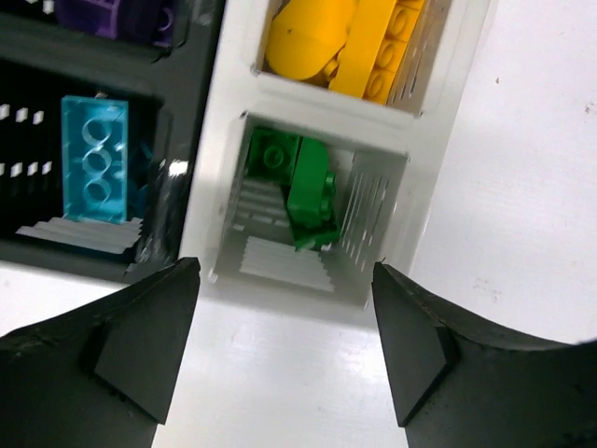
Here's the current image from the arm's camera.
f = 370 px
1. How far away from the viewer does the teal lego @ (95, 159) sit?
0.192 m, roughly.
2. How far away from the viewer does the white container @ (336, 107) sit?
0.155 m, roughly.
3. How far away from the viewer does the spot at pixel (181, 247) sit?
0.163 m, roughly.
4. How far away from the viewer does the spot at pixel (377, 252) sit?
0.173 m, roughly.
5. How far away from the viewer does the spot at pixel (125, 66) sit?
0.147 m, roughly.
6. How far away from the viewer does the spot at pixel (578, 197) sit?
0.307 m, roughly.
